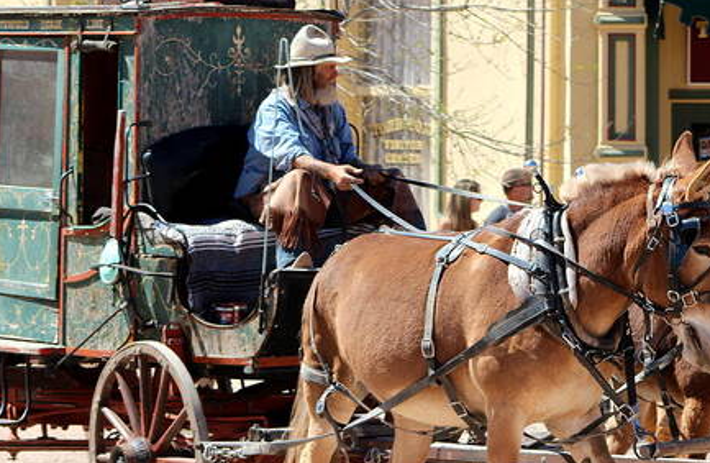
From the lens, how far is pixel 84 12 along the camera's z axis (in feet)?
57.4

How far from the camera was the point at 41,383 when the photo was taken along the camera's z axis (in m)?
18.4

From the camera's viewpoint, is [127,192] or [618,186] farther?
[127,192]

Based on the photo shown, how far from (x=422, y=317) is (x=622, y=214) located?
145 centimetres

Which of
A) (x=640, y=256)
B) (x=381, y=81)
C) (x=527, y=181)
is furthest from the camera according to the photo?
(x=381, y=81)

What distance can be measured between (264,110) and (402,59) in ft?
58.5

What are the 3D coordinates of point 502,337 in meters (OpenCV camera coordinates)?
(0.58, 0.41, 13.99)

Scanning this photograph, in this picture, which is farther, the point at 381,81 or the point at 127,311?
the point at 381,81

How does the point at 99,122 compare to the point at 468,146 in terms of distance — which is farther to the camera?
the point at 468,146

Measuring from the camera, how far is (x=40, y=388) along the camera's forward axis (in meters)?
18.4

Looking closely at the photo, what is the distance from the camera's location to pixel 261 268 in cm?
1721

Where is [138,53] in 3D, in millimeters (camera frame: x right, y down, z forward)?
(-1042, -857, 17249)

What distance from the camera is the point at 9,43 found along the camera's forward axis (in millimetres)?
18304

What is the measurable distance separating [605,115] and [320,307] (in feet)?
53.0

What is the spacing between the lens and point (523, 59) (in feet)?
109

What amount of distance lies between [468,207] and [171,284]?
6.09m

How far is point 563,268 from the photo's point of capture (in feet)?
46.1

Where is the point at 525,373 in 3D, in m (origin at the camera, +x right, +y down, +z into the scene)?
(0.67, 0.55, 13.98)

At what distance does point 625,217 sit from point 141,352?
3.67 meters

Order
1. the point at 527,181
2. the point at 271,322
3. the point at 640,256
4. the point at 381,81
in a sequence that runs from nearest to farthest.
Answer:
1. the point at 640,256
2. the point at 271,322
3. the point at 527,181
4. the point at 381,81

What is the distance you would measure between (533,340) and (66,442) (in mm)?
4749

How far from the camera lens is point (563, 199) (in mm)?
14968

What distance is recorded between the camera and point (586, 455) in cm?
1437
